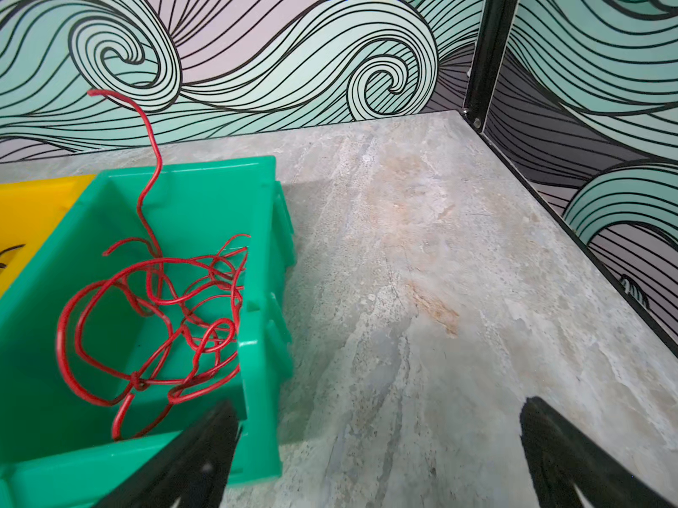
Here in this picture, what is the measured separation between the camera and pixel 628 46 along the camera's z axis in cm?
22.3

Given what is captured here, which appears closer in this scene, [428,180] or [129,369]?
[129,369]

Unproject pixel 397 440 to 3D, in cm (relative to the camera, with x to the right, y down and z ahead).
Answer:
(3.6, 10.2, 16.6)

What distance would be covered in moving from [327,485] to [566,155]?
1.278ft

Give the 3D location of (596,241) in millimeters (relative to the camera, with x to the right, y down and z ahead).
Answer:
(292, -14, 287)

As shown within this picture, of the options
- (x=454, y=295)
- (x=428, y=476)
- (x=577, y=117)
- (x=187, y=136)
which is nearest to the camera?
(x=428, y=476)

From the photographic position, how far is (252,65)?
1.328 ft

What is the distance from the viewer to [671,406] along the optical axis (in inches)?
6.04

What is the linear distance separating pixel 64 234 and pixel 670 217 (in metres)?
0.44

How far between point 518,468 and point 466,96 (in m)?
0.48

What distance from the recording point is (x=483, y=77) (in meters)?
0.41

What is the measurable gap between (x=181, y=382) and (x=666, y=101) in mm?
418

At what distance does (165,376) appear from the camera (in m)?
0.20

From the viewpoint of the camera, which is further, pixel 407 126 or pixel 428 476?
pixel 407 126

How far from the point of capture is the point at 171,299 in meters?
0.24

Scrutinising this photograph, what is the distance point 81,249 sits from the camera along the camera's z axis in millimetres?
188

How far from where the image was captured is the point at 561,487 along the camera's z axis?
0.217 ft

